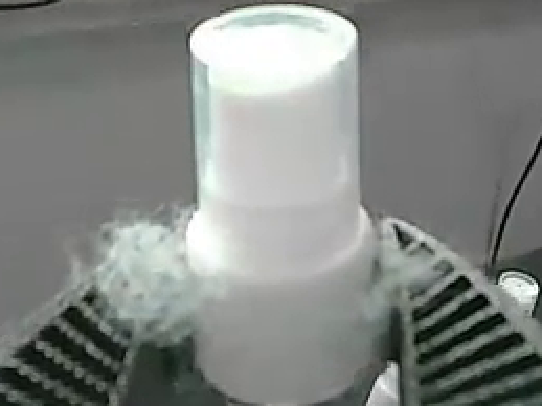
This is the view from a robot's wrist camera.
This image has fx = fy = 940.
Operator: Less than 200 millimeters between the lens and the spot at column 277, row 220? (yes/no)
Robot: Yes
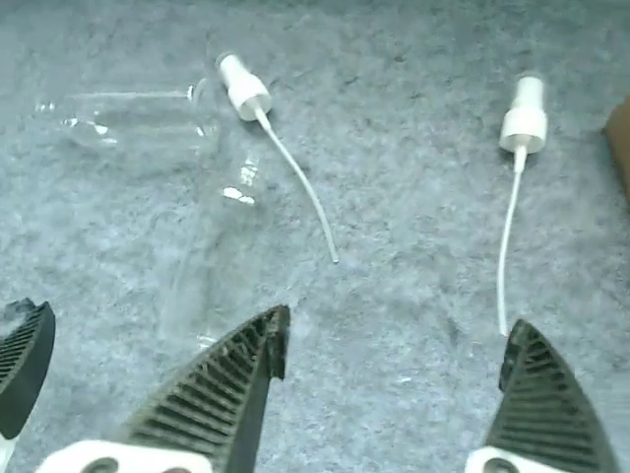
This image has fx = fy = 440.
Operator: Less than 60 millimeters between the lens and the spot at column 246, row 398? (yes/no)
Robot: No
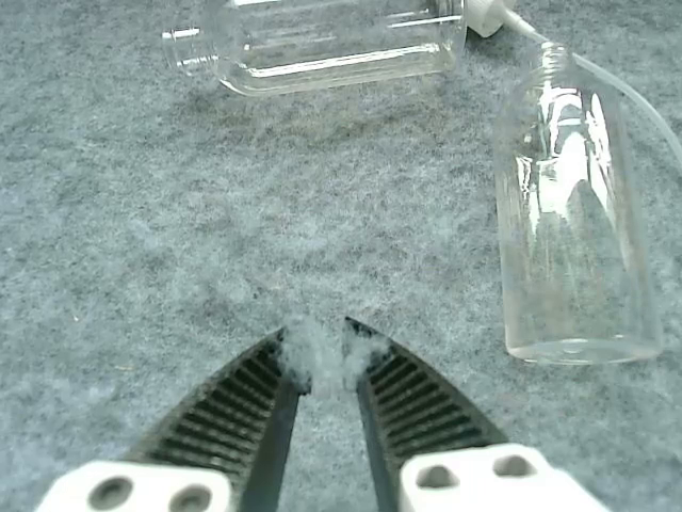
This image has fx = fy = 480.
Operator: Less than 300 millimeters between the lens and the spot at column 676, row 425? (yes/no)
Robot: Yes
